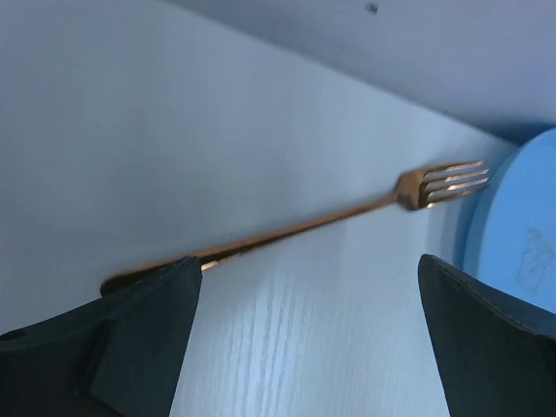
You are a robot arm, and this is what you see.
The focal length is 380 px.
Best lateral move for the gripper to clear the fork at pixel (x=422, y=188): left.
from the camera's view, the fork at pixel (x=422, y=188) is, relative to the blue plate at pixel (x=538, y=241), on the left.
